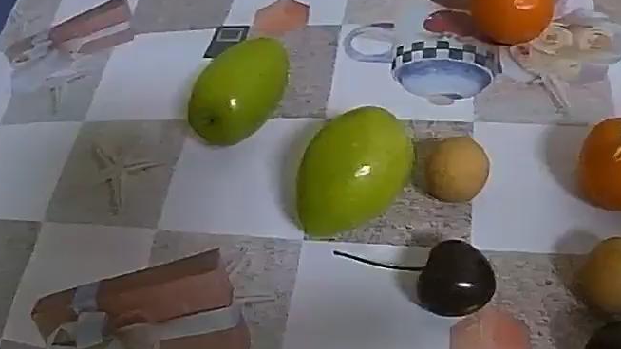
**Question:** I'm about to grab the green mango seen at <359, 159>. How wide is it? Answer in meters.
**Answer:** 0.047 meters

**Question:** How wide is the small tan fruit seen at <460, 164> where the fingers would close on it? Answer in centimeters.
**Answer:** 2.5 centimeters

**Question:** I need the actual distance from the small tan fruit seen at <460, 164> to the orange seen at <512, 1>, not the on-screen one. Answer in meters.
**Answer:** 0.087 meters

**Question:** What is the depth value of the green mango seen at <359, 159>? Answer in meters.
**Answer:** 0.209 meters

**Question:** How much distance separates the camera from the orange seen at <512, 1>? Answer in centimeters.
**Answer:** 24.1 centimeters

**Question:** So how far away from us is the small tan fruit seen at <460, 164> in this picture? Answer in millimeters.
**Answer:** 215 millimeters

